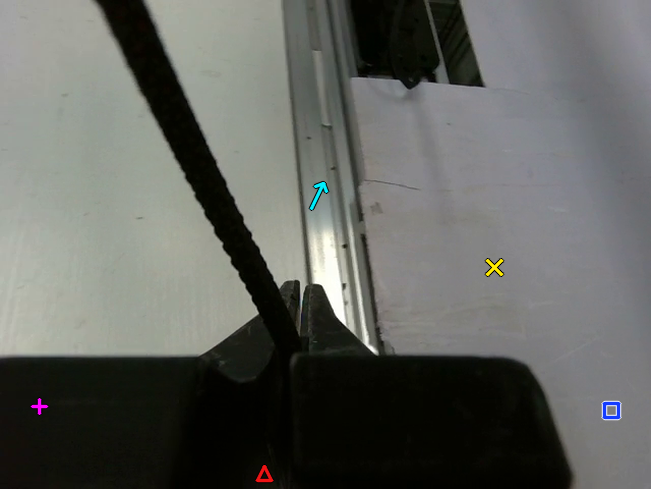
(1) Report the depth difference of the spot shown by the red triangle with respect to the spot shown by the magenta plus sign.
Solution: 1.6 inches.
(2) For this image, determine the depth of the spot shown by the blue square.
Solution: 10.4 inches.
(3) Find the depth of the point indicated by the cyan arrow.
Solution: 11.2 inches.
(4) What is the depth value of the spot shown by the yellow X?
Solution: 11.1 inches.
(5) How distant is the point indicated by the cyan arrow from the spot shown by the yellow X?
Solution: 5.3 inches.
